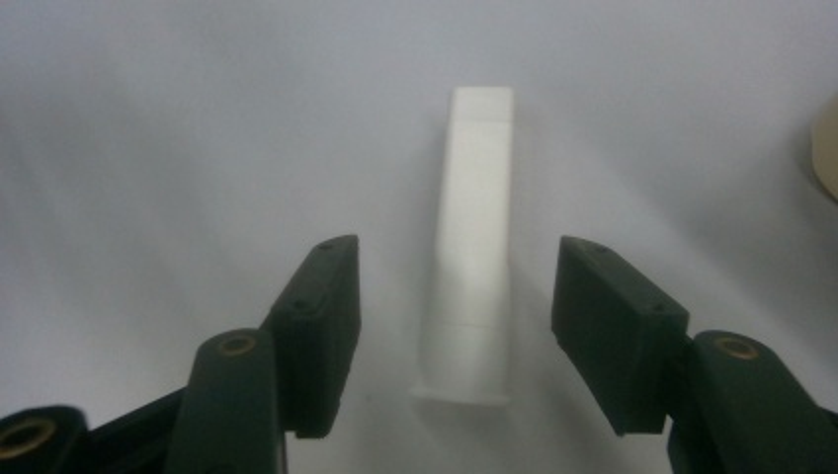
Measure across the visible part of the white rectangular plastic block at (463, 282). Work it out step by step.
Real span: about 8.8 cm
Opposite edges: (460, 401), (470, 87)
Span in the image = sqrt((470 - 460)^2 + (401 - 87)^2) = 314 px
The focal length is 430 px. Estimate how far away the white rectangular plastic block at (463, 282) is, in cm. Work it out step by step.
Depth = focal length * real span / span in the image = 430 * 8.8 / 314 = 12.1 cm
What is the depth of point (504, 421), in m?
0.12
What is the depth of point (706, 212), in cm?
12.7
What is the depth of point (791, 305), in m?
0.12
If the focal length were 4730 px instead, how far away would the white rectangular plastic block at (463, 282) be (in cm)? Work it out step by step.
Depth = focal length * real span / span in the image = 4730 * 8.8 / 314 = 132.6 cm
